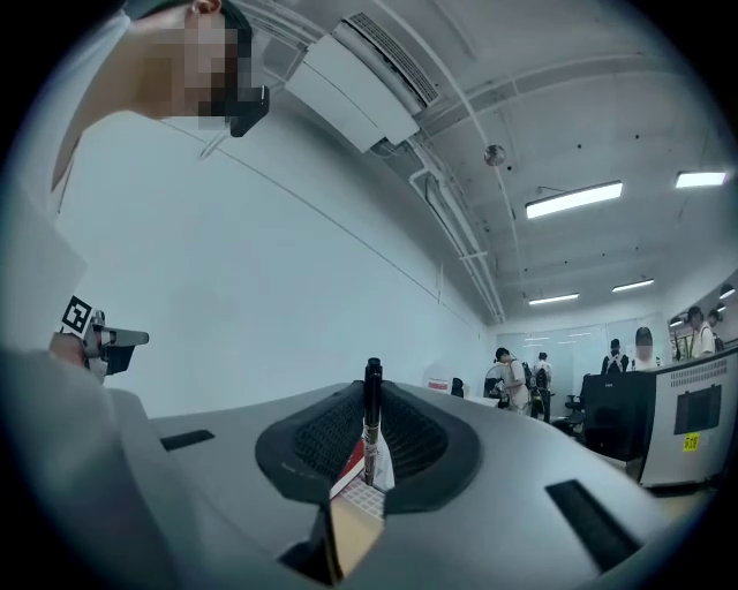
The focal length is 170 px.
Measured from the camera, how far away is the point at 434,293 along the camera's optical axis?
223.9 centimetres

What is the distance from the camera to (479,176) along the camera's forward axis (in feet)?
6.315

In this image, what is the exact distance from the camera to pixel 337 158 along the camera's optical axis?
4.258ft

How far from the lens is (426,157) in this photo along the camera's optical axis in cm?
123.2

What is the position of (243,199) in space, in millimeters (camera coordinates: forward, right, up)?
(749, -685, 514)

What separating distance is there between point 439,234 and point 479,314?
2.897 metres

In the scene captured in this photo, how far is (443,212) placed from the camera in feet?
5.398

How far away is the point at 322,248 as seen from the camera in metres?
1.092

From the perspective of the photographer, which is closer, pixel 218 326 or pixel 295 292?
pixel 218 326

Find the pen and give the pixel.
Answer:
(370, 415)

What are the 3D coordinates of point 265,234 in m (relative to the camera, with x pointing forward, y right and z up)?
(0.835, -0.570, 0.328)

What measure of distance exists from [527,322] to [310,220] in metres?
5.785

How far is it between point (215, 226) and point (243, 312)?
0.450 m

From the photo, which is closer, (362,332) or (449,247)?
(362,332)

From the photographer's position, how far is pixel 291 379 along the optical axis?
0.833m

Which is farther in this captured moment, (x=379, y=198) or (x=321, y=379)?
(x=379, y=198)

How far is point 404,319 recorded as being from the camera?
164.9cm

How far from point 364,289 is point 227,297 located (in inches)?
35.47
